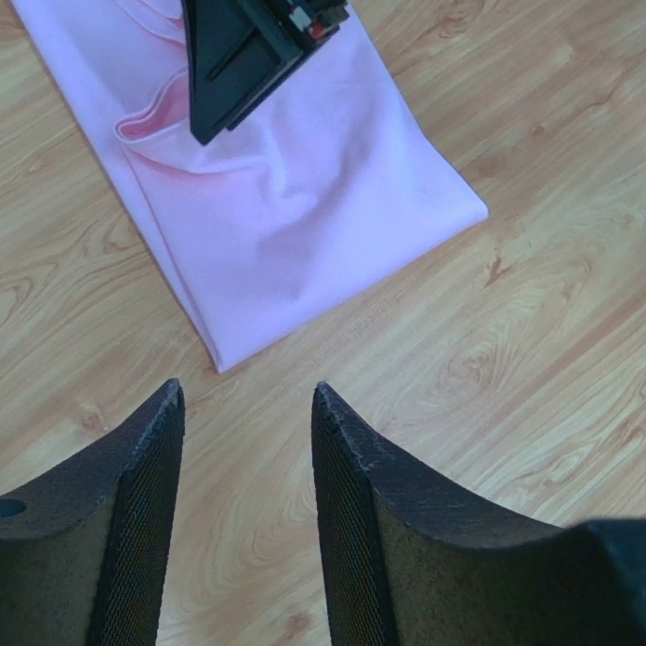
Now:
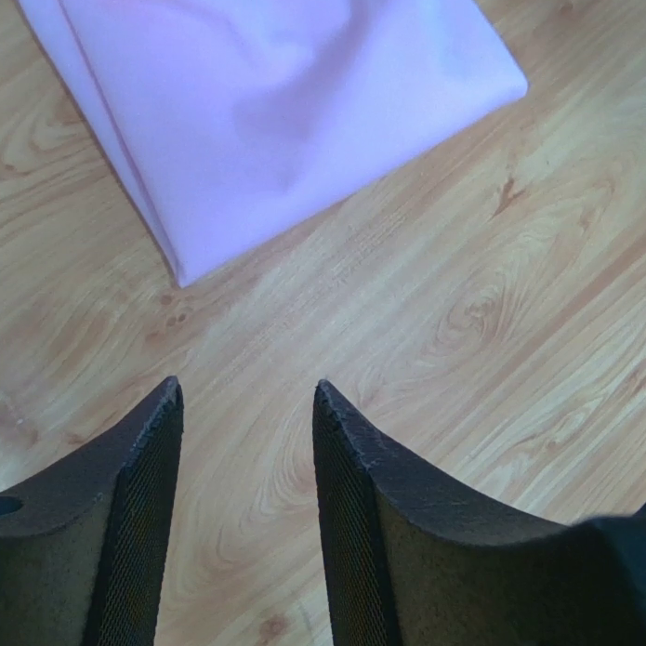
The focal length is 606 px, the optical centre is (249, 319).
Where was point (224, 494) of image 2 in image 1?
[259, 500]
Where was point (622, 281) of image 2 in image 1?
[606, 343]
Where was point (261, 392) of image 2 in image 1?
[292, 418]
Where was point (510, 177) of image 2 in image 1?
[498, 257]
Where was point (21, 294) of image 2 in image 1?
[115, 333]
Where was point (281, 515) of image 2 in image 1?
[306, 522]
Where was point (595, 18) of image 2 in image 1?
[564, 136]
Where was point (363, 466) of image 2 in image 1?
on the gripper
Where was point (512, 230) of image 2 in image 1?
[502, 299]
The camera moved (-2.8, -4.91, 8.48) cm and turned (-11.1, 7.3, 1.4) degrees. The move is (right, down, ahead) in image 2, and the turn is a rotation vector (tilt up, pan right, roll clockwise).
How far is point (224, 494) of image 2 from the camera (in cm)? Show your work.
Same point in image 1: (259, 500)
Lens distortion: small
Corrected for the turn = (259, 500) rotated by (11.1, -7.3, -1.4) degrees = (185, 379)
Shift in y = 379 - 494 = -115 px
Pixels from centre = 379 - 319 = 60 px
Depth = (focal length · move down - pixels from centre · move ahead) / shift = (606 · (-4.91) - 60 · 8.48) / (-115) = (-2975.46 - 508.8) / (-115) = -3484.26 / (-115) = 30.3 cm
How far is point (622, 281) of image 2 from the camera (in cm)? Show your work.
Same point in image 1: (606, 343)
Lens distortion: small
Corrected for the turn = (606, 343) rotated by (11.1, -7.3, -1.4) degrees = (511, 219)
Shift in x = 511 - 622 = -111 px
Pixels from centre = 511 - 249 = 262 px
Depth = (focal length · move right - pixels from centre · move ahead) / shift = (606 · (-2.8) - 262 · 8.48) / (-111) = (-1696.8 - 2221.76) / (-111) = -3918.56 / (-111) = 35.3 cm
